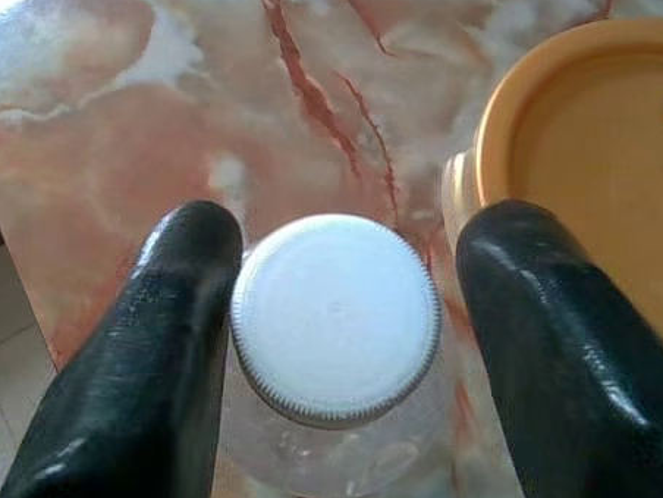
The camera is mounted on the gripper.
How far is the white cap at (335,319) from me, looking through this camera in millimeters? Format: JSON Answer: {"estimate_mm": 94}
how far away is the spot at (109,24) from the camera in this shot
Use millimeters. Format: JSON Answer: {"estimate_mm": 255}
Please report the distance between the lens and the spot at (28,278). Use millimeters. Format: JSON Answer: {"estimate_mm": 213}
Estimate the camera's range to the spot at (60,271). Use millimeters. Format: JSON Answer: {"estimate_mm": 215}
